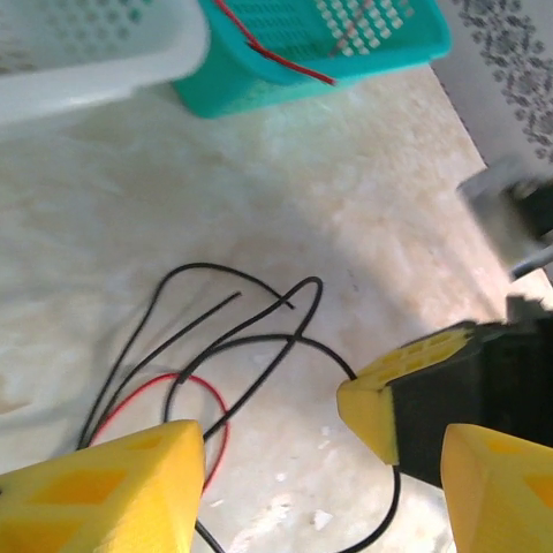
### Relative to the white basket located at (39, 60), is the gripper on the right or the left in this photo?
right

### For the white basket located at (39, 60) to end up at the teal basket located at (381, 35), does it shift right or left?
right

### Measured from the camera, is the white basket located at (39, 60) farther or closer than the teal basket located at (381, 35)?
closer

